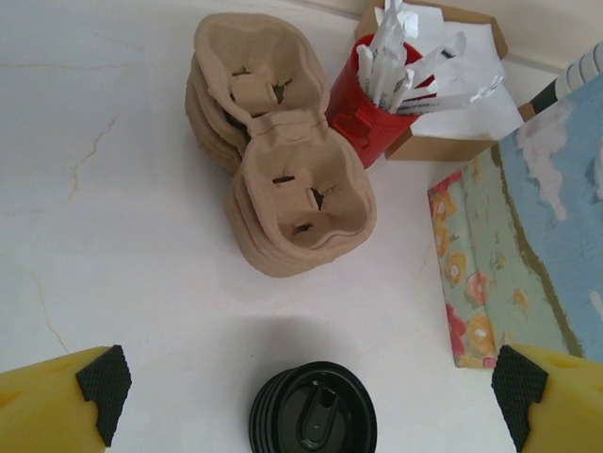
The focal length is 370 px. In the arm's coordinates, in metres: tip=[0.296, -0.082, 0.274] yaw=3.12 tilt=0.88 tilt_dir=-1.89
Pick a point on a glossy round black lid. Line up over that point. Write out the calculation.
Glossy round black lid: pixel (321, 411)
Where the gripper would land: (211, 371)
Error right in the image: about 0.087 m
Error up in the image: about -0.031 m
Image right, in the arm's axes = (cos(yaw), sin(yaw)) = (cos(3.12), sin(3.12)) = (-1.000, 0.022)
Image up, in the arm's axes = (-sin(yaw), cos(yaw)) = (-0.022, -1.000)
Move = error right * image right + error up * image up = 0.087 * (-1.000, 0.022) + (-0.031) * (-0.022, -1.000) = (-0.086, 0.033) m
Goal = tip + move = (0.296, -0.082) + (-0.086, 0.033) = (0.210, -0.049) m
Length of the move = sqrt((-0.086)^2 + 0.033^2) = 0.092 m
Lined up before moving (within 0.02 m)? 0.092 >= 0.02, so no
